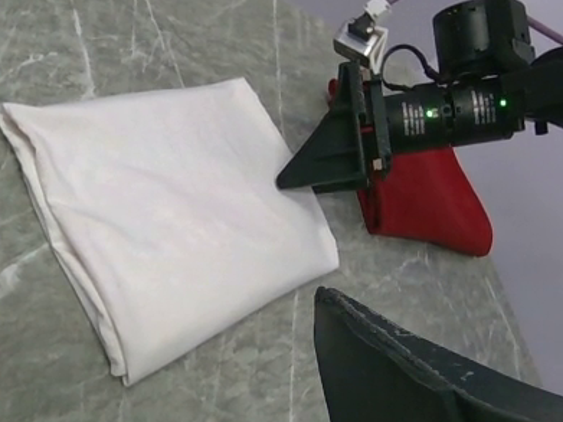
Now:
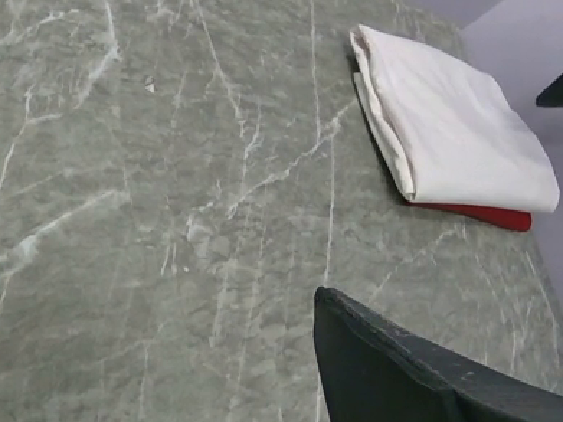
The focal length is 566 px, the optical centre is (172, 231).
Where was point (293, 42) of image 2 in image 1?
[259, 82]
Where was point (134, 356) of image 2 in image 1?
[113, 379]
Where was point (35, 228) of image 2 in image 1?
[16, 257]
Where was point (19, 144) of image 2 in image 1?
[1, 178]
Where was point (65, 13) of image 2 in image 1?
[44, 56]
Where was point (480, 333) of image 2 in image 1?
hidden
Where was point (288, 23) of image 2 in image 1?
[255, 65]
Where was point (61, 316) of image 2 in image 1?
[42, 341]
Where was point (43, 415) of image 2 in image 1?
out of view
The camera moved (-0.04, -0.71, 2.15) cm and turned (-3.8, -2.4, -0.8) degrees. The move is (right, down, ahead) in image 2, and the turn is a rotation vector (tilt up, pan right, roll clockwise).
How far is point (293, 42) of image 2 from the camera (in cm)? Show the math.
In image 1: (259, 82)
Lens distortion: small
Without the rotation = (259, 82) rotated by (3.8, 2.4, 0.8) degrees = (288, 41)
Shift in x = 288 - 293 = -5 px, too small to triangulate
Depth ≈ 61.6 cm
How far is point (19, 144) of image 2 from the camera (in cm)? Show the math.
In image 1: (1, 178)
Lens distortion: small
Without the rotation = (1, 178) rotated by (3.8, 2.4, 0.8) degrees = (26, 138)
Shift in x = 26 - 19 = 7 px, too small to triangulate
Depth ≈ 38.7 cm
